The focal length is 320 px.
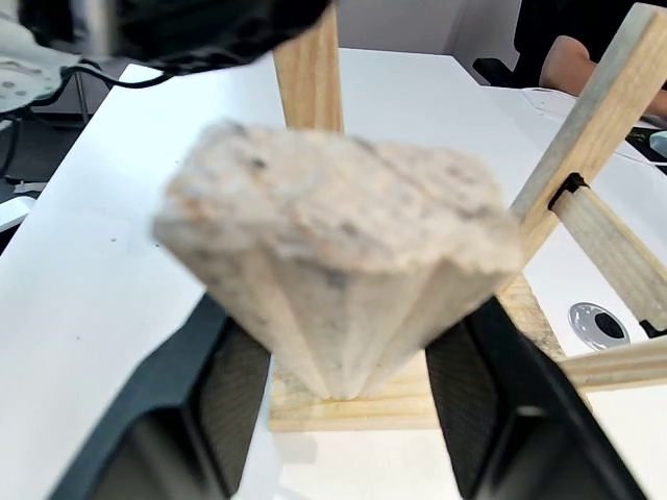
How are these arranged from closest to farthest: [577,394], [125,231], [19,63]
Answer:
[577,394] → [19,63] → [125,231]

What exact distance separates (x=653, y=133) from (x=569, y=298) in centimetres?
53.2

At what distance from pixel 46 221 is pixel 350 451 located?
0.357 m

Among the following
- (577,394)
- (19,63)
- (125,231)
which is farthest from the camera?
(125,231)

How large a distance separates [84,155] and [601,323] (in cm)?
58.5

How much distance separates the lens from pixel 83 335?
24.8 cm

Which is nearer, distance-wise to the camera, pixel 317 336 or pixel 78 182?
pixel 317 336

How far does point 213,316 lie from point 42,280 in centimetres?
31.2

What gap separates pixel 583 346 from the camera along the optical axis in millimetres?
278

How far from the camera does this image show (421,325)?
67mm

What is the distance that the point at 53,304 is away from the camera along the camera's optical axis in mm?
261

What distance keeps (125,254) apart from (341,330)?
0.309m

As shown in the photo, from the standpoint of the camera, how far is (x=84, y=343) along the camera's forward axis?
0.801 ft

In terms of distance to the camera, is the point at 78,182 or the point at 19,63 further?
the point at 78,182

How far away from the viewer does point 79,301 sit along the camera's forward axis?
0.870 ft

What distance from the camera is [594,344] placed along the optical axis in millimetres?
278

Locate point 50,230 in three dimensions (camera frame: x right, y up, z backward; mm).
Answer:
(-279, 34, -307)

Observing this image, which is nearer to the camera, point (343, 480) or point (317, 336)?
point (317, 336)

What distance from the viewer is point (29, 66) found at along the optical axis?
0.165 meters

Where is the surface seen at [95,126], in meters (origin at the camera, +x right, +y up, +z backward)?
(-0.320, 0.184, -0.417)

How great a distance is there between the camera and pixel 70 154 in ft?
1.241

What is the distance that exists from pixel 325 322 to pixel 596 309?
34.7 centimetres

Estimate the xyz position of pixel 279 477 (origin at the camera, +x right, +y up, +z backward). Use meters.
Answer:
(-0.037, -0.135, -0.202)
